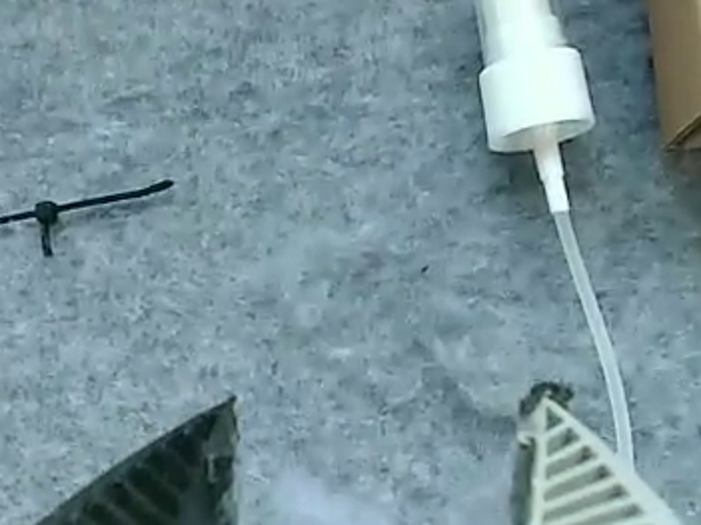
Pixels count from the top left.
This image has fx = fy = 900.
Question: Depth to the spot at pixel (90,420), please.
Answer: about 22.3 cm

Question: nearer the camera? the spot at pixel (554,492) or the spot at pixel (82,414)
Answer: the spot at pixel (554,492)

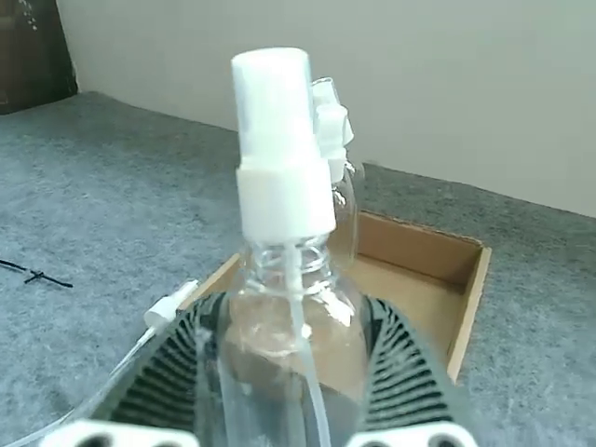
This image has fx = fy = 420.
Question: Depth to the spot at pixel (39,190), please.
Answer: about 42.8 cm

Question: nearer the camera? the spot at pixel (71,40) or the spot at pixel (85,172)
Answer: the spot at pixel (85,172)

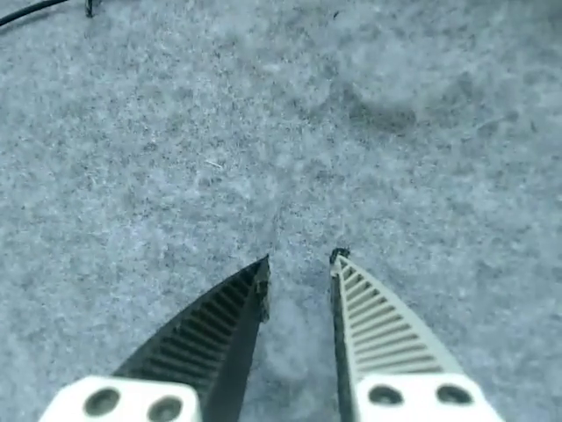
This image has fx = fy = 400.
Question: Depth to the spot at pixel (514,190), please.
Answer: about 11.7 cm

